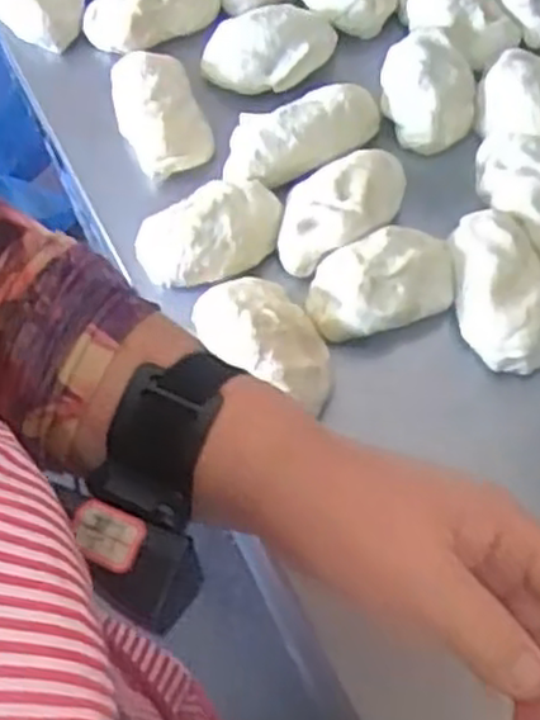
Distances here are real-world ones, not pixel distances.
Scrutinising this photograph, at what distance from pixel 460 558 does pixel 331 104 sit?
364mm

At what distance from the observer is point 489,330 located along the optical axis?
525mm

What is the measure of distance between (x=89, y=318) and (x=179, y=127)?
0.916ft

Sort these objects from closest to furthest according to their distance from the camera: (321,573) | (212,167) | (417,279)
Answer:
(321,573) < (417,279) < (212,167)

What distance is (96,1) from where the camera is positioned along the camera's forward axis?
627mm

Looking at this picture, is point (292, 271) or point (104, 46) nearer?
point (292, 271)

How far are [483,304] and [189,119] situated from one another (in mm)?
227

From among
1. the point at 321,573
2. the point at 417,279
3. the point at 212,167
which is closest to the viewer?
the point at 321,573

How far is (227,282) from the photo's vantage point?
21.50 inches

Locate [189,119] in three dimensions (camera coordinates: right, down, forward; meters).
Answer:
(-0.054, -0.161, 0.592)

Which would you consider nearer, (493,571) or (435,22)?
(493,571)

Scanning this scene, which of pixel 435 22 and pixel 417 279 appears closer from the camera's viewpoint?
pixel 417 279

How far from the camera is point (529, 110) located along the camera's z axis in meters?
0.583

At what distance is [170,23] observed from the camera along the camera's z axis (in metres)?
0.630

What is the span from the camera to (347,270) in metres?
0.549

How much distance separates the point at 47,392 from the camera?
0.343m

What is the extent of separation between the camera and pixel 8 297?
1.123 ft

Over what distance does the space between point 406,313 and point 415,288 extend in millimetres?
16

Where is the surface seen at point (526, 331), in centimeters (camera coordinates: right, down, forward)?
(14.3, -1.7, 51.4)

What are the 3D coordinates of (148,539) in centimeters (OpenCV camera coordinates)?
(-4.4, 6.4, 33.4)

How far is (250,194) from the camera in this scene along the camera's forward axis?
565 mm

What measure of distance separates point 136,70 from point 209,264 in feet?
0.518

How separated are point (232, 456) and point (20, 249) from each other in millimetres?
118
